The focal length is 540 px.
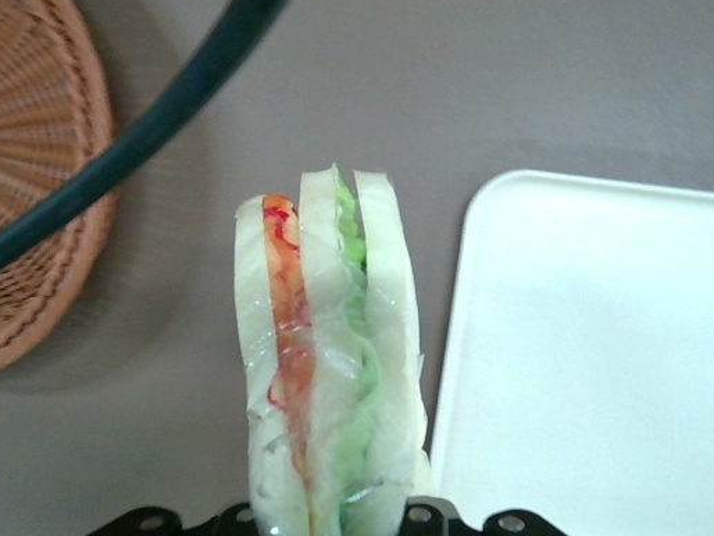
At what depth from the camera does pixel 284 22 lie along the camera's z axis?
33.5 cm

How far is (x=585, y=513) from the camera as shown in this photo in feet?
1.048

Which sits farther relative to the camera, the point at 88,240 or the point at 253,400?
the point at 88,240

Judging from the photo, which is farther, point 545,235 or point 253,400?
point 545,235

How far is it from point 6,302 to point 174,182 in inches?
5.34

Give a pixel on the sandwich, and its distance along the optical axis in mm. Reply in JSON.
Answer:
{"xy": [321, 375], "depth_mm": 117}

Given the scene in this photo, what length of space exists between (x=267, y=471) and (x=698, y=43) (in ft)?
1.058

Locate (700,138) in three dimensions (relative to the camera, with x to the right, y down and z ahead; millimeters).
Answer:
(194, -74, 295)

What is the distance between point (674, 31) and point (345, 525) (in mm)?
319

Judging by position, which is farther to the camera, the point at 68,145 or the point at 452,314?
the point at 68,145

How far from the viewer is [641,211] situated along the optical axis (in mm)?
302

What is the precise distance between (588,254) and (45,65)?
0.347 metres

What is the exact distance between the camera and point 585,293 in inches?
12.24

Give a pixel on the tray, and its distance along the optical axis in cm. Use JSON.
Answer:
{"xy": [652, 390], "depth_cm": 30.8}

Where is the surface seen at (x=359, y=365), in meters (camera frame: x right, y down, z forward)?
(0.001, 0.022, 0.119)

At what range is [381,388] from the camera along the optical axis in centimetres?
11.8

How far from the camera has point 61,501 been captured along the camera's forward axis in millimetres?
393

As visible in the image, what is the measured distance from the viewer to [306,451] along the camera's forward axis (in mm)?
111

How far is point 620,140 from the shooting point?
0.303 metres
